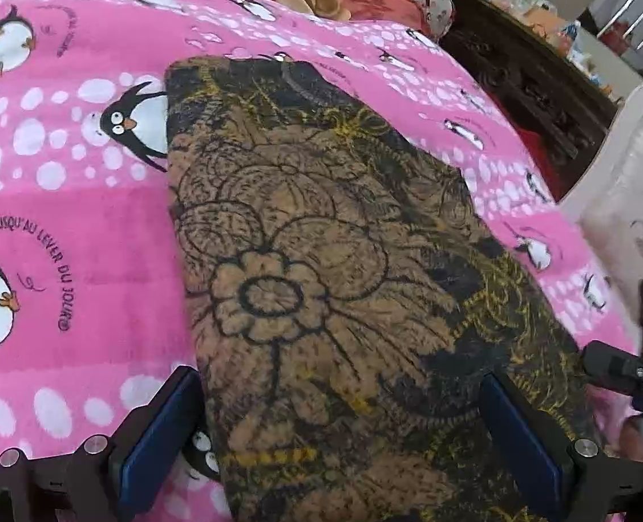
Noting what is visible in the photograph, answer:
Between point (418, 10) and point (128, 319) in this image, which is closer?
point (128, 319)

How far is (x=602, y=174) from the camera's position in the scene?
47.5 cm

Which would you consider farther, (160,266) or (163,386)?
(160,266)

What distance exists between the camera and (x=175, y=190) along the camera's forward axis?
0.385 ft

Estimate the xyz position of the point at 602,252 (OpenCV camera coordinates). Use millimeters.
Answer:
(528, -25, 506)

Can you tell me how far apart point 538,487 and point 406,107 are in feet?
0.891

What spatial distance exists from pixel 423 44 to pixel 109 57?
1.394 ft

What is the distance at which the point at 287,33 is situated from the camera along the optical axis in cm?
25.3

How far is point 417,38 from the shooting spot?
1.357 ft

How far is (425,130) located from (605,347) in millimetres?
207

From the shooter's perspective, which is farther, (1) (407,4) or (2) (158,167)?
(1) (407,4)

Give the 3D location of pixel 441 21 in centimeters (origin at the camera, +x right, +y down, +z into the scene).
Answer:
(36.1, -75.6, 86.3)

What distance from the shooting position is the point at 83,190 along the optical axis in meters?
0.114

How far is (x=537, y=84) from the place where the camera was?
2.763ft

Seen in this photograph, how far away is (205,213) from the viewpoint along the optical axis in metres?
0.113

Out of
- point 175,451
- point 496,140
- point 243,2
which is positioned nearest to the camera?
point 175,451

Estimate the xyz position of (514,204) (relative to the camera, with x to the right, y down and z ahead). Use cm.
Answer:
(18.6, -5.7, 30.1)

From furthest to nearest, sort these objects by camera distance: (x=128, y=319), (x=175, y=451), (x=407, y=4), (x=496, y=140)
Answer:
(x=407, y=4) > (x=496, y=140) > (x=128, y=319) > (x=175, y=451)

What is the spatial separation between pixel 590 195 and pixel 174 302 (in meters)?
0.682

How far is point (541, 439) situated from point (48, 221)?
17.5 cm

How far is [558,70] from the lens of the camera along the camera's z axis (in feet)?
2.528

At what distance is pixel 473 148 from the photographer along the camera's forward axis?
297 millimetres

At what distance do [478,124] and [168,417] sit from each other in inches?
15.07
